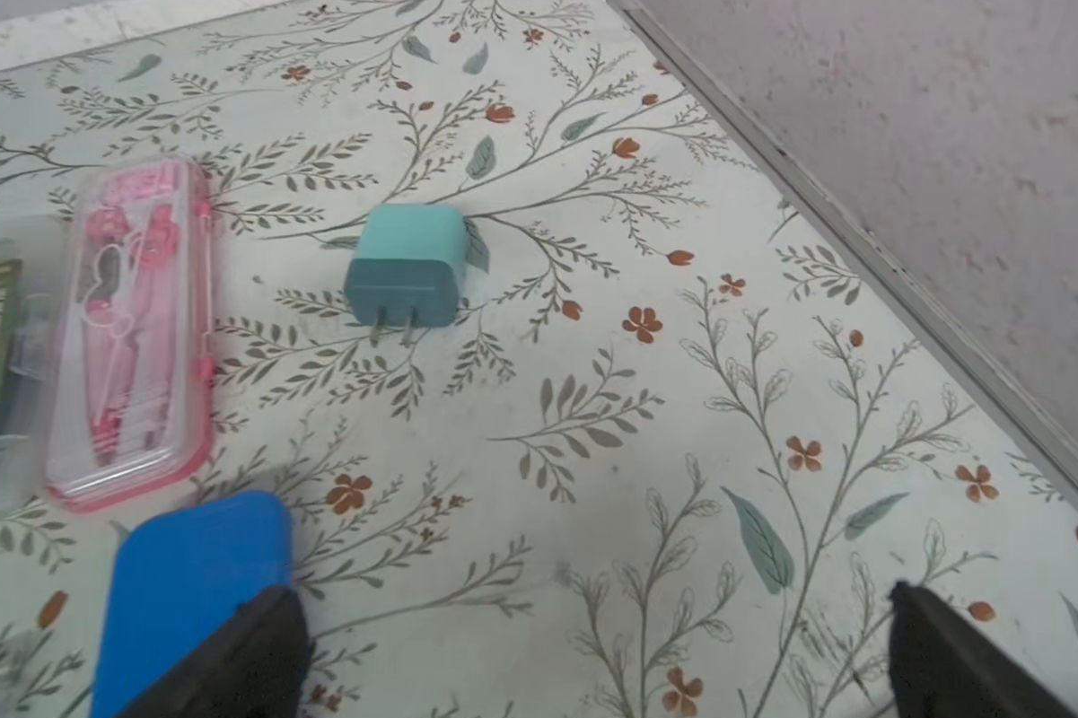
(1) For someone behind the camera facing the same way, is the case @ <130, 433> on their left-hand side?
A. no B. yes
Solution: B
(2) Which half of the photo, left or right, would you crop off to get rid of the case @ <130, 433>?
A. left B. right
Solution: A
